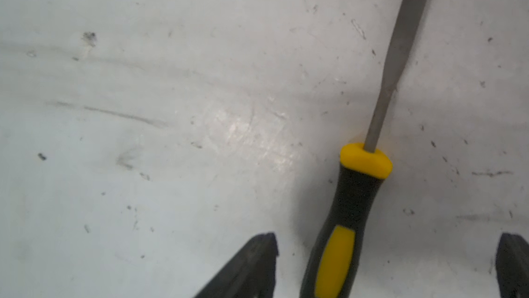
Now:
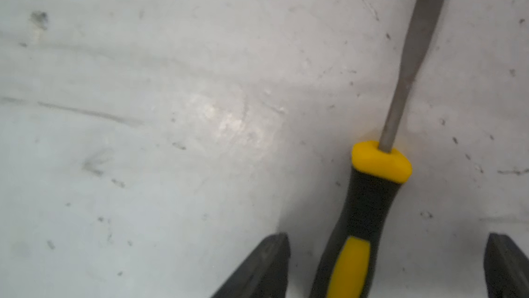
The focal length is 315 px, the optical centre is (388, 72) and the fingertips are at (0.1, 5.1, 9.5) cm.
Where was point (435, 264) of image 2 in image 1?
[417, 257]
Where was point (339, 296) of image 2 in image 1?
[328, 278]
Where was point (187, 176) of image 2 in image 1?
[202, 172]
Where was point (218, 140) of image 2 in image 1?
[228, 141]
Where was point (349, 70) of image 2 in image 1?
[340, 81]
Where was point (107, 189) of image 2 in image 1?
[136, 181]
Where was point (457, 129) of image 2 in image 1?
[434, 134]
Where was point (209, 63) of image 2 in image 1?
[223, 75]
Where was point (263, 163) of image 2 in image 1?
[266, 161]
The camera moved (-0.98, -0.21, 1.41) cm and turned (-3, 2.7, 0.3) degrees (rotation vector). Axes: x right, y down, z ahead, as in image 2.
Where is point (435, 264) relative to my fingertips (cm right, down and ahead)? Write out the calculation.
Same point in image 1: (417, 257)
Lens distortion: small
Corrected for the turn = (417, 257) rotated by (3, -2.7, -0.3) degrees = (402, 235)
Shift in x = 402 - 435 = -33 px
Pixels from centre = 402 - 388 = 14 px
Depth = (focal length * move right - pixels from centre * move ahead) / shift = (315 * (-0.98) - 14 * 1.41) / (-33) = (-308.7 - 19.74) / (-33) = -328.44 / (-33) = 10.0 cm
Right of the camera ≈ 1.5 cm
Down from the camera ≈ 5.7 cm
Offset = (right, down, depth) - fingertips = (1.5, 5.7, 10.0) - (0.1, 5.1, 9.5) = (1.4, 0.6, 0.5) cm
Between the fingers? yes
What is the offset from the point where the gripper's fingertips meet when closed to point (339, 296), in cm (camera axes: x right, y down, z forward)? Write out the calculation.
Same point in image 1: (328, 278)
Lens distortion: small
Corrected for the turn = (328, 278) rotated by (3, -2.7, -0.3) degrees = (316, 257)
Shift in y = 257 - 296 = -39 px
Pixels from centre = 257 - 72 = 185 px
Depth = (focal length * move down - pixels from centre * move ahead) / shift = (315 * (-0.21) - 185 * 1.41) / (-39) = (-66.15 - 260.85) / (-39) = -327 / (-39) = 8.4 cm
Right of the camera ≈ -1.3 cm
Down from the camera ≈ 5.6 cm
Offset = (right, down, depth) - fingertips = (-1.3, 5.6, 8.4) - (0.1, 5.1, 9.5) = (-1.4, 0.5, -1.1) cm
Between the fingers? yes
